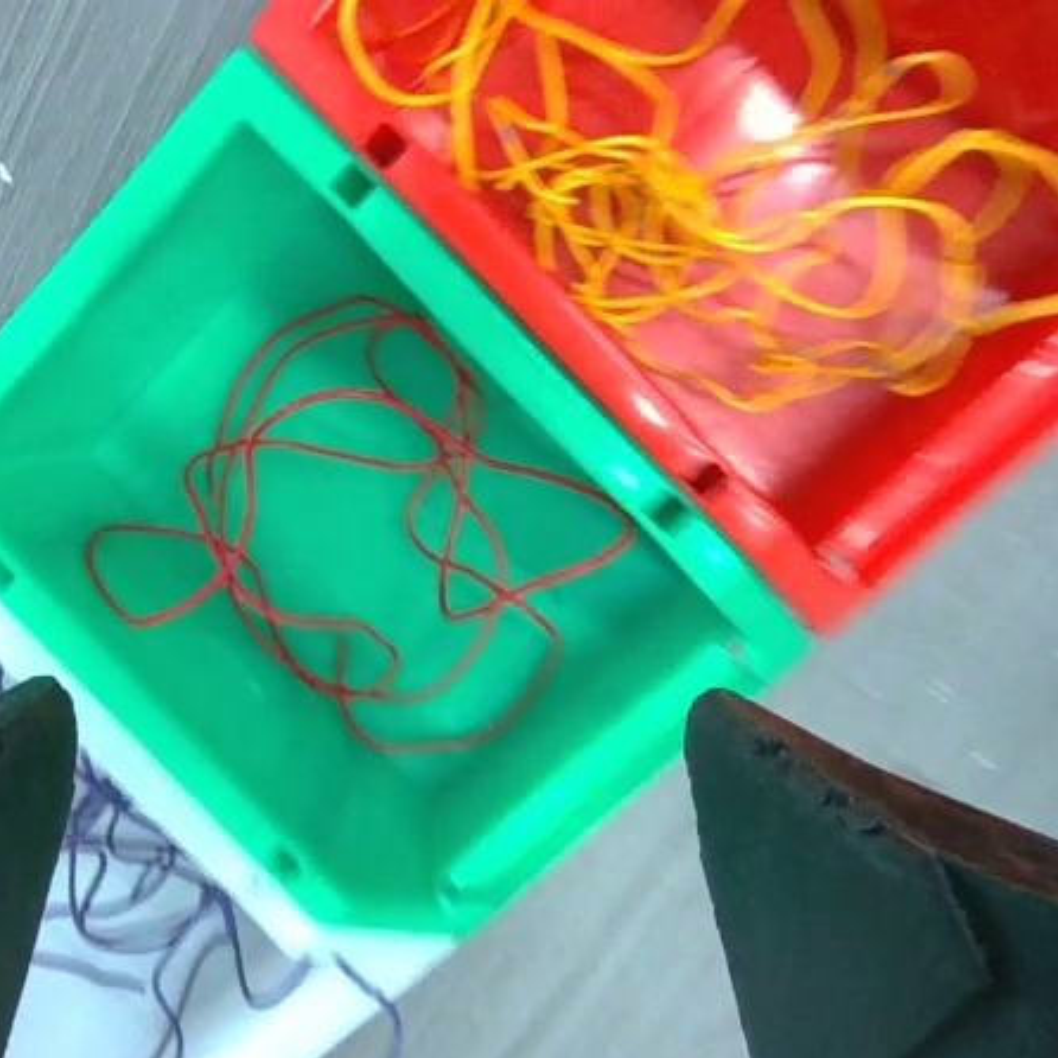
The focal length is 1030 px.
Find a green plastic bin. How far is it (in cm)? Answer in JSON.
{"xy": [250, 231], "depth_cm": 24.9}
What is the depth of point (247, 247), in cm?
25.9
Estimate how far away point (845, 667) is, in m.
0.279
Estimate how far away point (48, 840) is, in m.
0.136
